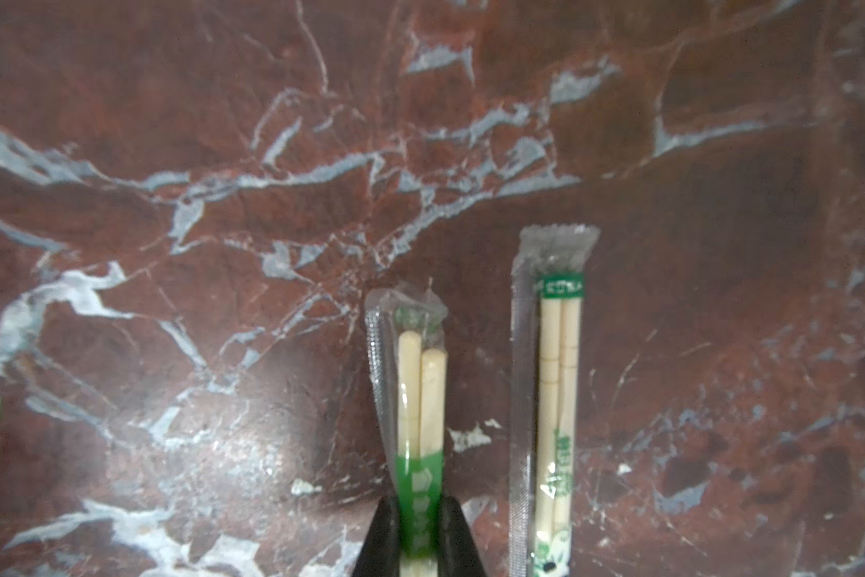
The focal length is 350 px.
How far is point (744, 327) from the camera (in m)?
0.108
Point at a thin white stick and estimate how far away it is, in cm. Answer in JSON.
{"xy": [550, 304], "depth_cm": 9.5}
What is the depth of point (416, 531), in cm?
8.8
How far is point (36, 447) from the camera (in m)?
0.091
